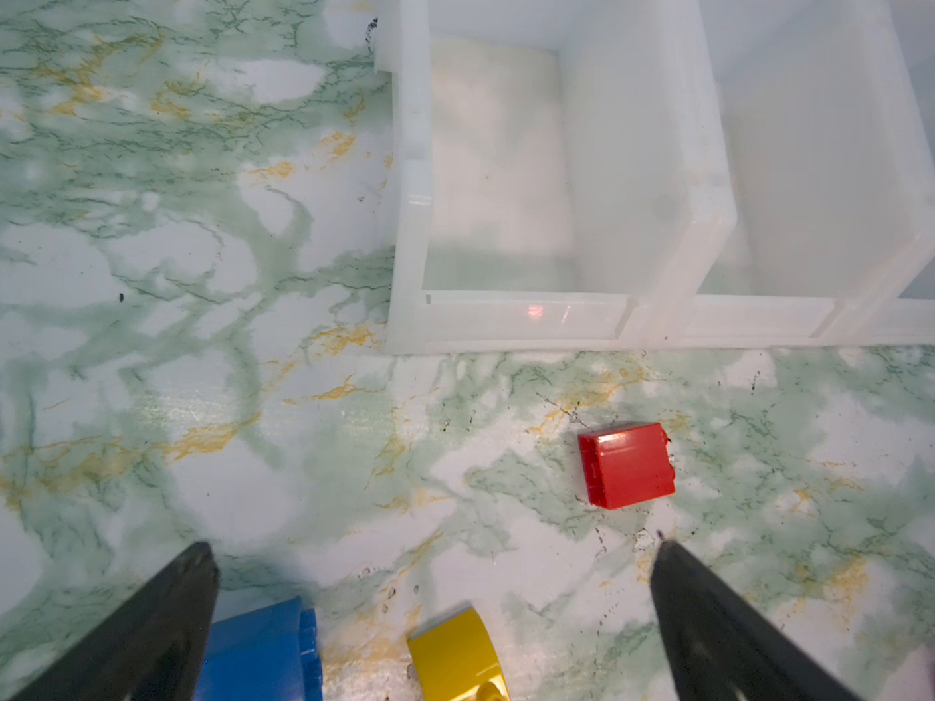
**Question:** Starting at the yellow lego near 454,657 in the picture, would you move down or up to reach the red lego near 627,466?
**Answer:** Up

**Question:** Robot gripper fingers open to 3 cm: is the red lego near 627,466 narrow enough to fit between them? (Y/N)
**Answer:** N

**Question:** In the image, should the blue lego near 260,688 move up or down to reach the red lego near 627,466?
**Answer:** Up

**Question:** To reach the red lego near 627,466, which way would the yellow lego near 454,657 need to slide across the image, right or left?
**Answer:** Right

